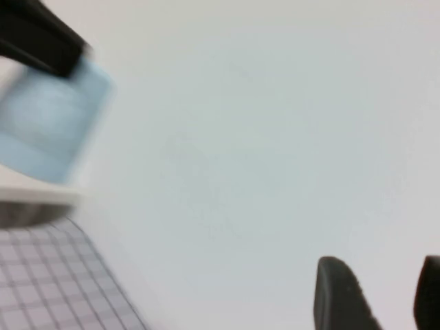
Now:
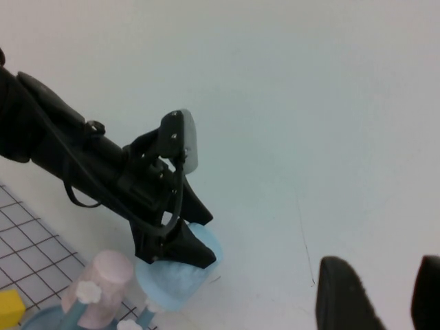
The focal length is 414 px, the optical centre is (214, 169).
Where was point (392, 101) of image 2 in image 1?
out of view
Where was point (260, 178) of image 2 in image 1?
hidden
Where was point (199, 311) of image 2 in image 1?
out of view
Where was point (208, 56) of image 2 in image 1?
[322, 187]
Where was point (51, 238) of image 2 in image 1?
out of view
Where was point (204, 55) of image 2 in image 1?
[318, 185]
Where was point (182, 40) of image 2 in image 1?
[298, 170]
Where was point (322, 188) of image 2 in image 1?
out of view
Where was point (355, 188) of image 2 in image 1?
out of view
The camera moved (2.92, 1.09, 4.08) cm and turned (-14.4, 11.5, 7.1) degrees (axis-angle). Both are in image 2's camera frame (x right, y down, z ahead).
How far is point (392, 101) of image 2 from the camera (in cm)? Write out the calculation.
In image 1: out of view, so can't triangulate
Depth ≈ 39.9 cm
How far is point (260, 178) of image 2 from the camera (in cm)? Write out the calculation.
In image 1: hidden, so can't triangulate
Depth ≈ 47.9 cm
